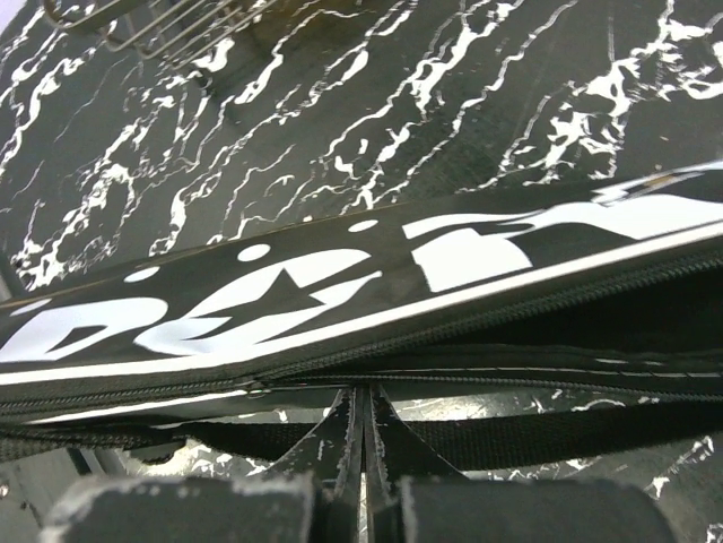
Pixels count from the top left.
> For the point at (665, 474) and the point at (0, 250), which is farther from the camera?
The point at (0, 250), by depth.
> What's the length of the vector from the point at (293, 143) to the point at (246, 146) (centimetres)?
3.8 centimeters or so.
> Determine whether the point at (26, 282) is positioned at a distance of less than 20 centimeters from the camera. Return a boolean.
false
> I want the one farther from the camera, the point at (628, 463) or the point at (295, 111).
The more distant is the point at (295, 111).
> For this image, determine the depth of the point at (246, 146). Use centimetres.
It's about 32.3 centimeters away.
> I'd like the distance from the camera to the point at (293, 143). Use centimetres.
31.2 centimeters from the camera.
